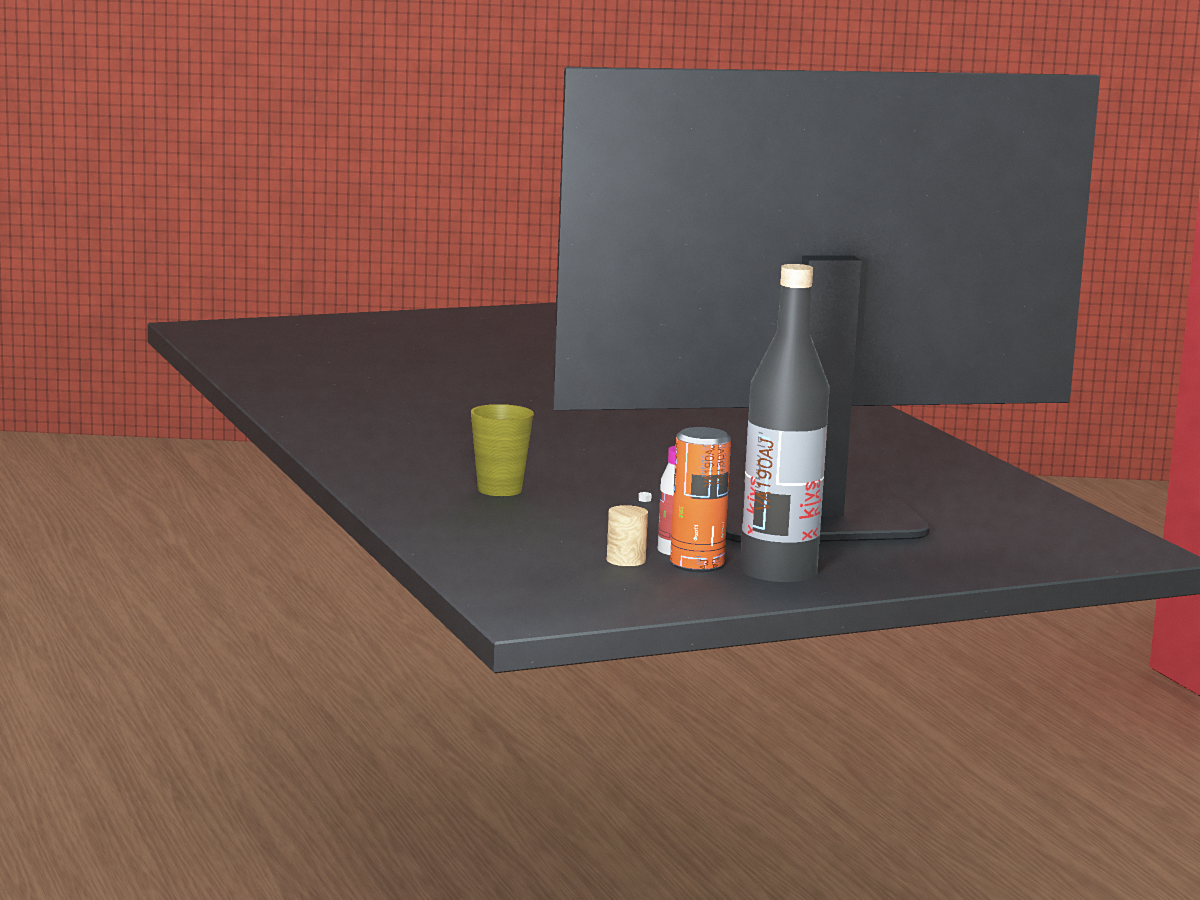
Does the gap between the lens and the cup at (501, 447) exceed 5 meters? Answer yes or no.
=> No.
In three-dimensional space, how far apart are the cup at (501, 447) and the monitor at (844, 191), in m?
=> Straight-line distance, the cup at (501, 447) to the monitor at (844, 191): 0.45 meters.
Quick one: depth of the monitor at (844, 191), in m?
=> Relative to the camera, the monitor at (844, 191) sits at a depth of 2.48 meters.
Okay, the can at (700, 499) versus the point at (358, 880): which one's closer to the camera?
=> Of the can at (700, 499) and the point at (358, 880), nearest the camera position is the can at (700, 499).
